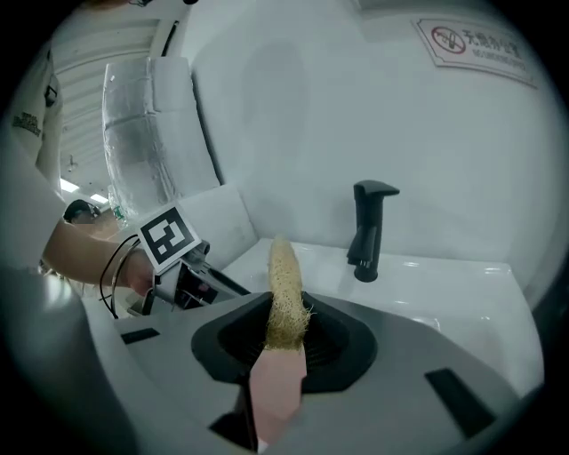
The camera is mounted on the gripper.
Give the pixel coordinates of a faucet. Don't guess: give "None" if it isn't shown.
[368, 228]
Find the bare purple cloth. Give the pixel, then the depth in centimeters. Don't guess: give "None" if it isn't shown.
None
